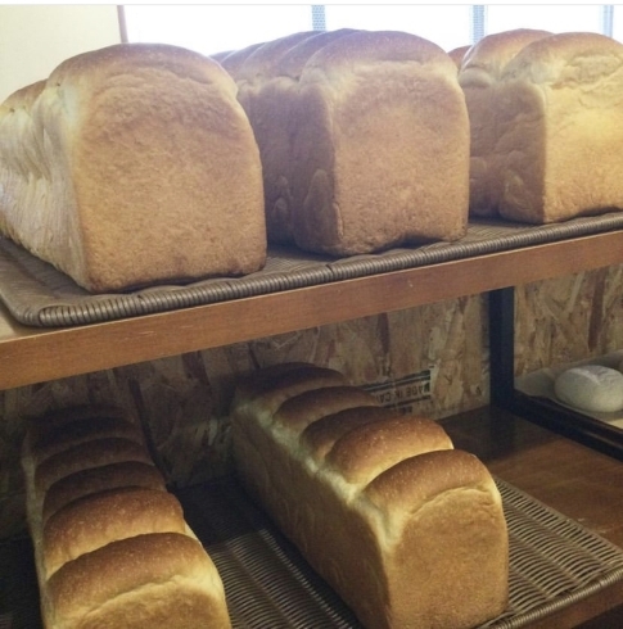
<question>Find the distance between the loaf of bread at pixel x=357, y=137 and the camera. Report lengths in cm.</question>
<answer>76.2 cm</answer>
